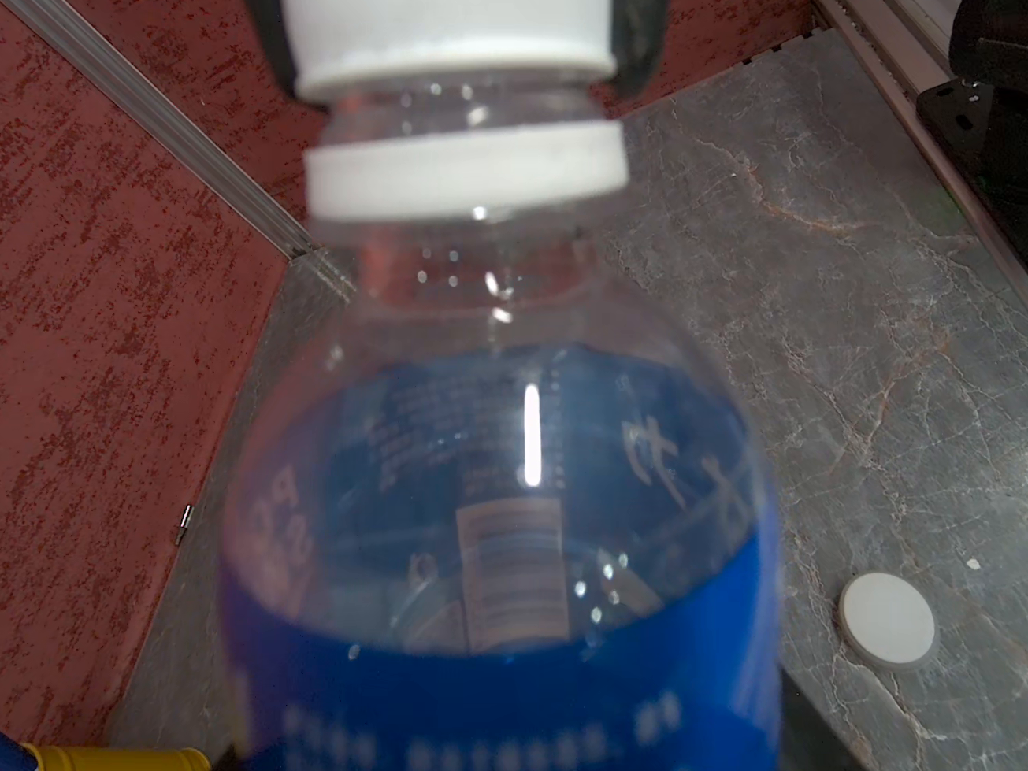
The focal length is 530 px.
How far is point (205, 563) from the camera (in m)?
0.501
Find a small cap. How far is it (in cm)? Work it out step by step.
Position in the image: (882, 609)
Edge pixels: (854, 647), (921, 595)
Size in pixels = √((921 - 854)² + (647 - 595)²) = 85 px
Actual size ≈ 4.0 cm
Depth = focal length · actual size / size in pixels = 530 · 4.0 / 85 = 24.9 cm
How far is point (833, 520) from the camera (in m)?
0.295
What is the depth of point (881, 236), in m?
0.374
